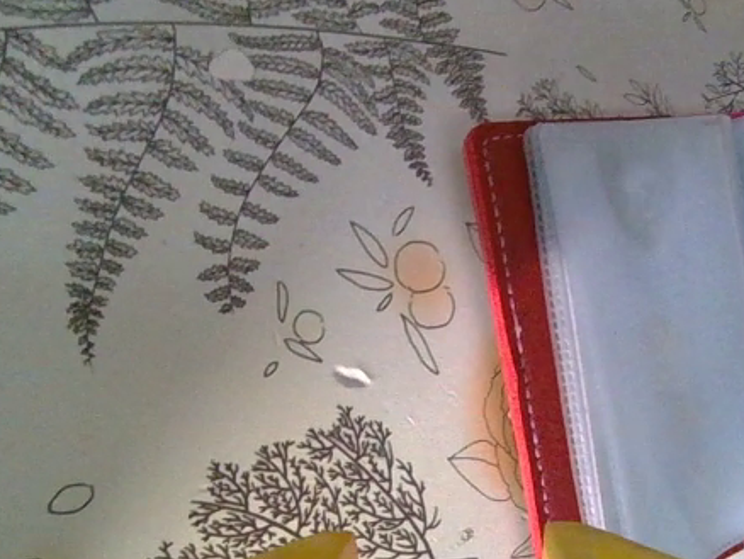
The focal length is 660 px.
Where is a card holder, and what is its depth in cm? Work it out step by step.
Location: (722, 291)
Edge pixels: (708, 117), (738, 541)
Size in the image = sqrt((738 - 708)^2 + (541 - 117)^2) = 425 px
Actual size: about 9.6 cm
Depth = focal length * actual size / size in the image = 660 * 9.6 / 425 = 14.9 cm
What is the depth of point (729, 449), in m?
0.146
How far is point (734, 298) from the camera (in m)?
0.150
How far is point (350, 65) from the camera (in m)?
0.124
